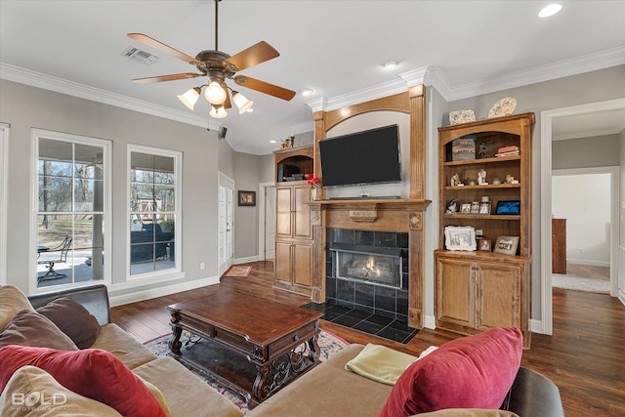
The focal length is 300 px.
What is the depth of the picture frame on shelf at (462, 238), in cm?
348.2
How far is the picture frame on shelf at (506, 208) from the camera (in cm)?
338.1
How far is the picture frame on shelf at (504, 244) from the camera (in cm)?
330.7
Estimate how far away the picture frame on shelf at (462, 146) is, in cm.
358.0
